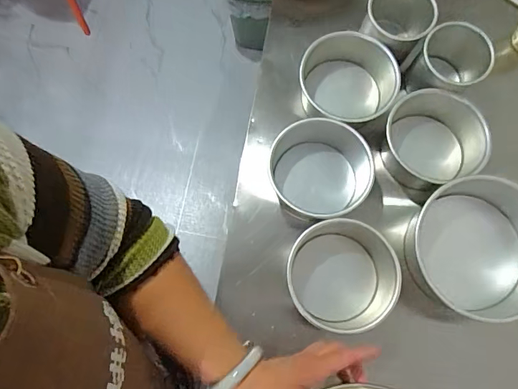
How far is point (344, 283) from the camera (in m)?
0.615
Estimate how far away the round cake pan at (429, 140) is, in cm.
70.2
